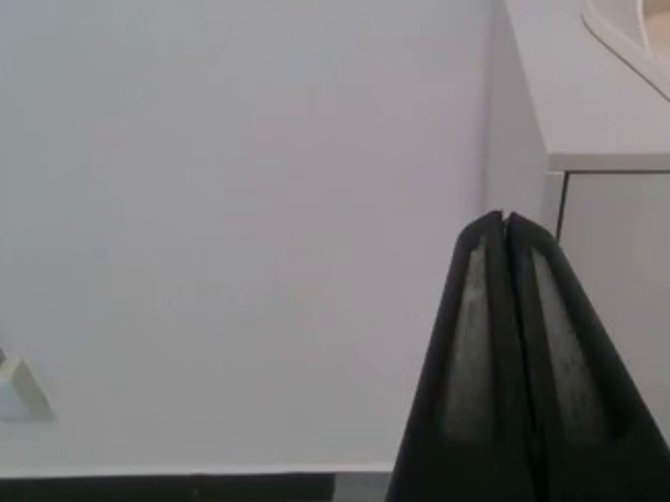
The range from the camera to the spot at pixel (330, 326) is 32.3 inches.
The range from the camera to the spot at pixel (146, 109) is 26.3 inches.
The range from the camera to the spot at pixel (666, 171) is 12.3 inches.
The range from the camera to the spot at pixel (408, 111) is 25.2 inches.
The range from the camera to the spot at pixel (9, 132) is 27.4 inches.
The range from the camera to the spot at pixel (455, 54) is 23.6 inches.
